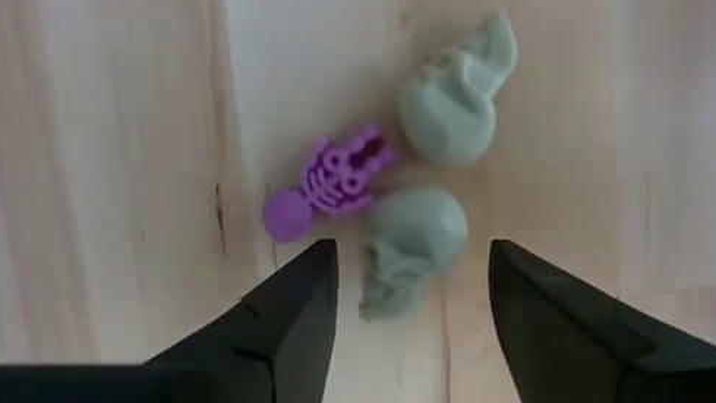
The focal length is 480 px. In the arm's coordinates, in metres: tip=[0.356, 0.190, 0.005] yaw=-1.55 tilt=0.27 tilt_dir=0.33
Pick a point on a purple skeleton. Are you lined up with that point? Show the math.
Purple skeleton: at (333, 178)
Spot straight below the gripper: (425, 266)
Offset right in the picture ≈ -0.021 m
Offset up in the picture ≈ 0.020 m
Picture right, in the arm's axes = (cos(yaw), sin(yaw)) = (cos(-1.55), sin(-1.55)) = (0.021, -1.000)
Picture up, in the arm's axes = (-sin(yaw), cos(yaw)) = (1.000, 0.021)
Move = offset right × picture right + offset up × picture up = -0.021 × (0.021, -1.000) + 0.020 × (1.000, 0.021) = (0.020, 0.021) m
Target = tip + move = (0.356, 0.190) + (0.020, 0.021) = (0.376, 0.211) m
Length of the move = √(0.020² + 0.021²) = 0.029 m
Lined up (within 0.02 m)? 0.029 ≥ 0.02, so no
